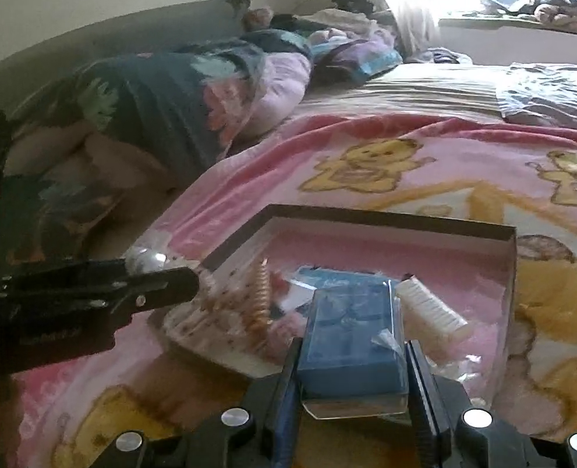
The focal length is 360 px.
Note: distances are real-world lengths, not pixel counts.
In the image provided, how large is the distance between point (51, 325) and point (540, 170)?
23.41 inches

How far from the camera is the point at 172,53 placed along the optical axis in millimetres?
652

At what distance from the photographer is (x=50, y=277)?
17.8cm

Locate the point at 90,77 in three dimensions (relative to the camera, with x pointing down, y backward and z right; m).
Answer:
(-0.285, -0.533, -0.371)

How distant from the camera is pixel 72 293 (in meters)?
0.134

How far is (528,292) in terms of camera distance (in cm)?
27.3

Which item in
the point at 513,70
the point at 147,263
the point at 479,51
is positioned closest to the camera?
the point at 147,263

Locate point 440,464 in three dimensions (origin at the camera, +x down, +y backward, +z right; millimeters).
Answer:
(48, -57, 30)

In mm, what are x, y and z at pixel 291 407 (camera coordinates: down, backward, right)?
(44, -84, 0)

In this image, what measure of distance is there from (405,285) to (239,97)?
21.90 inches

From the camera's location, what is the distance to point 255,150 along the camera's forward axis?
28.53 inches

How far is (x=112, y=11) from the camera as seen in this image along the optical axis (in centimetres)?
140.8

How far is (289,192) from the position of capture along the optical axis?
567 millimetres

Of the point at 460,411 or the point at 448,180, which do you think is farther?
the point at 448,180

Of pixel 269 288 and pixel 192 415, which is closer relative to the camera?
pixel 192 415

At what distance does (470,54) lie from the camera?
7.318ft

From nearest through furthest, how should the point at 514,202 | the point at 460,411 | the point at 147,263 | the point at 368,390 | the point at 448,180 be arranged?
1. the point at 460,411
2. the point at 368,390
3. the point at 147,263
4. the point at 514,202
5. the point at 448,180

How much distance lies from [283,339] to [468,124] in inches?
23.23

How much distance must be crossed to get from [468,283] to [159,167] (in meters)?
0.551

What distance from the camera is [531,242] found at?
1.069 ft

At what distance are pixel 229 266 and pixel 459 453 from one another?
0.367 m

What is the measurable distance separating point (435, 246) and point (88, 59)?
60.14 inches

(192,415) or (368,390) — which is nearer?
(368,390)
